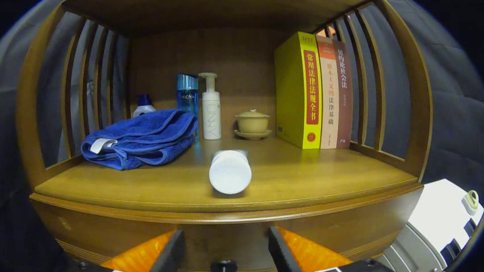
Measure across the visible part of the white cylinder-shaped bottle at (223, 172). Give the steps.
Physical span ≈ 3.7 cm
Edge pixels: (208, 172), (251, 172)
Apparent span = 251 − 208 = 43 px
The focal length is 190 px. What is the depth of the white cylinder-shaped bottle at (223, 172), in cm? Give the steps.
Depth = focal length × physical span / apparent span = 190 × 3.7 / 43 = 16.3 cm
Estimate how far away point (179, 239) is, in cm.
12.9
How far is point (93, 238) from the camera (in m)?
0.146
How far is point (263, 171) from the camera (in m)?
0.229
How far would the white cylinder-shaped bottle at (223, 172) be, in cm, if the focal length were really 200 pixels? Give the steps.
Depth = focal length × physical span / apparent span = 200 × 3.7 / 43 = 17.2 cm
